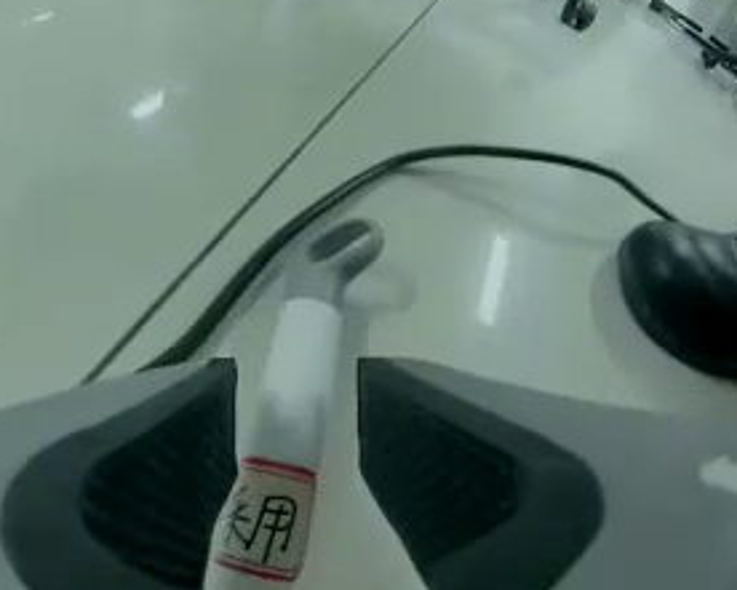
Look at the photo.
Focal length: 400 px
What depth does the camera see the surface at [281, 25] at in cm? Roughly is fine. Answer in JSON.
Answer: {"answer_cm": 27}
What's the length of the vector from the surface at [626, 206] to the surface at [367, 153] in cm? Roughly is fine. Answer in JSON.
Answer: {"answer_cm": 23}
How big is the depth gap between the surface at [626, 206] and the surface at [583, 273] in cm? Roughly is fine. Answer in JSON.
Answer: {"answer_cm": 6}
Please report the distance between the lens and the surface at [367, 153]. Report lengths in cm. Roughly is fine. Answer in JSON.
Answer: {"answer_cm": 23}
